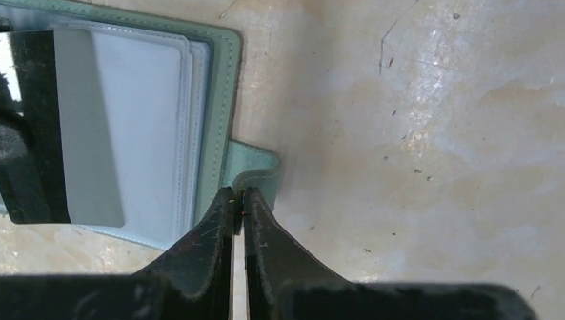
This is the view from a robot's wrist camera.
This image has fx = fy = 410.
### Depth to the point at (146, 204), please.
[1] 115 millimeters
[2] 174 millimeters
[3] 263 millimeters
[2] 174 millimeters

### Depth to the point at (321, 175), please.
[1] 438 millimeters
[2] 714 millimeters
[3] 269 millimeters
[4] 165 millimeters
[4] 165 millimeters

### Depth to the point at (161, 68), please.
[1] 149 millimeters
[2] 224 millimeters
[1] 149 millimeters

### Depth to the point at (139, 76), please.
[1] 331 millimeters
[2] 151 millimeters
[2] 151 millimeters

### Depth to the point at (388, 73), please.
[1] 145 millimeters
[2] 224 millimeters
[1] 145 millimeters

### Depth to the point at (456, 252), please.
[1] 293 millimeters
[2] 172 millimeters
[2] 172 millimeters

